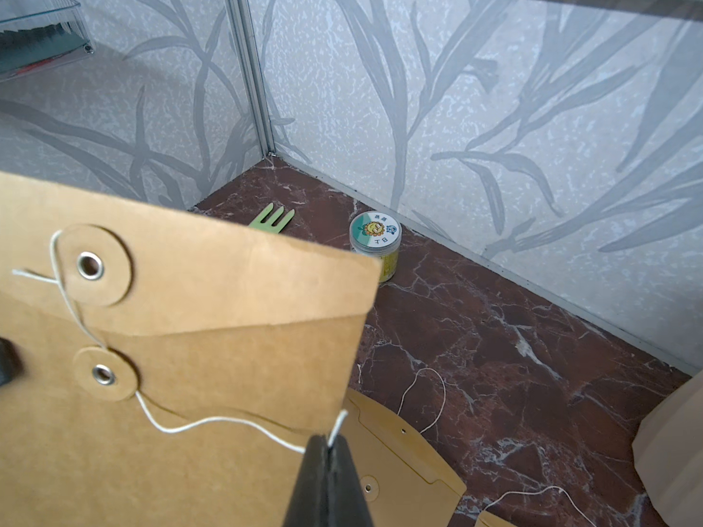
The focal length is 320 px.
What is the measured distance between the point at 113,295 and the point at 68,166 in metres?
0.640

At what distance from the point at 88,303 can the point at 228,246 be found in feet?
0.161

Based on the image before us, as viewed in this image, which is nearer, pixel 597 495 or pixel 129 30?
pixel 597 495

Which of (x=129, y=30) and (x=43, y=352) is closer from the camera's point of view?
(x=43, y=352)

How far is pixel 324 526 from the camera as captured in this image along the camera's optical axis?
0.212ft

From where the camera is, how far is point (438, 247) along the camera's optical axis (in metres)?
0.621

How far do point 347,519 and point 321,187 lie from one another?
2.314 feet

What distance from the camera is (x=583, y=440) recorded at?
1.408 ft

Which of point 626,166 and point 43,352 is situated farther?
point 626,166

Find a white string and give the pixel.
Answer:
[213, 420]

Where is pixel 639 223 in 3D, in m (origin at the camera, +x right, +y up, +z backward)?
(0.371, 0.049, -0.455)

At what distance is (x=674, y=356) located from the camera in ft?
1.652

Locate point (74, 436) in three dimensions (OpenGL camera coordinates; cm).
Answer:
(-11.3, -6.6, -12.2)

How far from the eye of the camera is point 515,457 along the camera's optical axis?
1.361 ft

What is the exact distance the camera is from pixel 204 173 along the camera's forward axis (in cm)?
75.4

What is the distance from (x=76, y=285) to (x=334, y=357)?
0.082 metres

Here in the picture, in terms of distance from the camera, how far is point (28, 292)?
95 mm

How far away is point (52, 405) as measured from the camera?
11.6 centimetres
